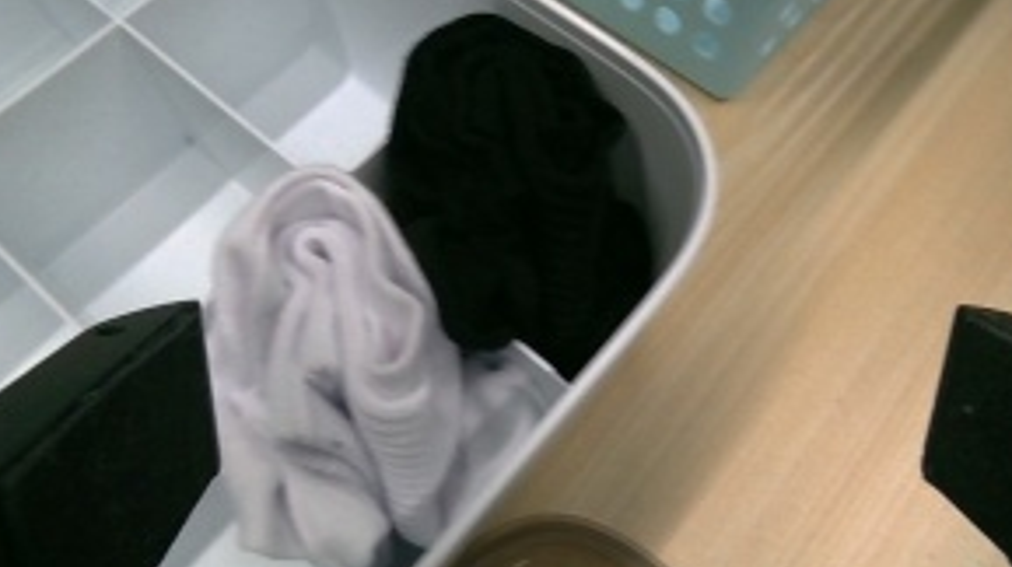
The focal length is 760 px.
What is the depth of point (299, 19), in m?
0.25
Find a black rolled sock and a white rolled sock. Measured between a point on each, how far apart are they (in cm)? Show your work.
Black rolled sock: at (523, 176), depth ≈ 16.4 cm
White rolled sock: at (323, 379), depth ≈ 15.2 cm
Offset across the image ≈ 5.9 cm
Depth offset = 16.4 − 15.2 = 1.2 cm
Distance = √(offset across the image² + depth offset²) = √(5.9² + 1.2²) = 6.0 cm
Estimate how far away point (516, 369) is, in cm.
16.9
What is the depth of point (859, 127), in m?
0.26
